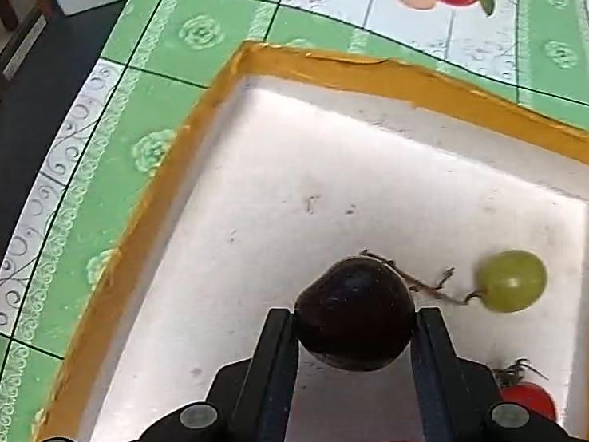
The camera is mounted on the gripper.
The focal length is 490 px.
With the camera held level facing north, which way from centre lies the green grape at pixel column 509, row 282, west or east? east
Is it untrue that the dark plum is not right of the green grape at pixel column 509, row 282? no
